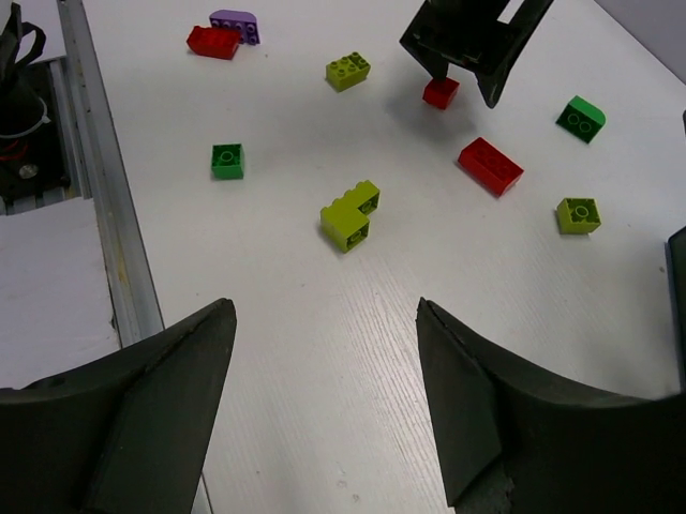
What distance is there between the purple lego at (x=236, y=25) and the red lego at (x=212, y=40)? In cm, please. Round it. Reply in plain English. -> Around 4 centimetres, point to point.
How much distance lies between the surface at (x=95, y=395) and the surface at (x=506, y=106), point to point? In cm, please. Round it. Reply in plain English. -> About 56 centimetres, straight-line.
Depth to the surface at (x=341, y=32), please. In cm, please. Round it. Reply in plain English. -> Depth: 58 centimetres.
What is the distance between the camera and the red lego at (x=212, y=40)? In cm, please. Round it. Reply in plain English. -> Somewhere near 54 centimetres.
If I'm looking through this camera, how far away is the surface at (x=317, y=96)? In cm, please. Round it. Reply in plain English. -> About 52 centimetres.
